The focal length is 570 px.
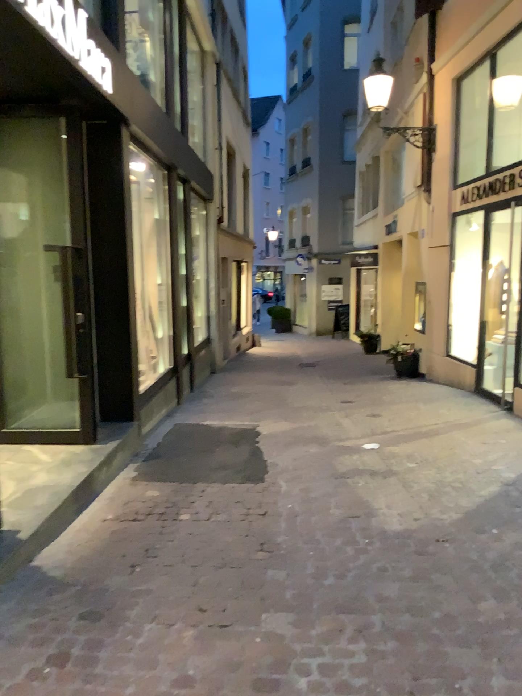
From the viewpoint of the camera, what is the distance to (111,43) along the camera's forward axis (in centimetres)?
435

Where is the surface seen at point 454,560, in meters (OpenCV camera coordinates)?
(1.01, 1.14, 2.97)

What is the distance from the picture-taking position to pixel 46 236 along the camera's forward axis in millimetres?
4469

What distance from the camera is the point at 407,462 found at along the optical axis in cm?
471

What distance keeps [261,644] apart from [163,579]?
0.69 m

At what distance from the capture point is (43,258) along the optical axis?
4.48m

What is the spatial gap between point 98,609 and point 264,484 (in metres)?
1.89

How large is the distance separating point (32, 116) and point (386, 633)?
4153 mm

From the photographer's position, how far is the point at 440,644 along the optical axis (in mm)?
2240

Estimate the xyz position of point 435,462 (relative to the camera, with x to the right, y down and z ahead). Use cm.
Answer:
(143, 100, 470)

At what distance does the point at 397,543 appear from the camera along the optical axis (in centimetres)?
318

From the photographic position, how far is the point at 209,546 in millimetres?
3100

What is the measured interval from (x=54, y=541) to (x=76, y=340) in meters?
1.84

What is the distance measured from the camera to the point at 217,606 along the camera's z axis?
8.15 feet

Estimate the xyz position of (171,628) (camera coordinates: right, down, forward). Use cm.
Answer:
(-36, 116, 231)

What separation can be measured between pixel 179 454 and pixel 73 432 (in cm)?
89

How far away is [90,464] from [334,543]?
6.24ft

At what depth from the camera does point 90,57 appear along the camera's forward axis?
374cm
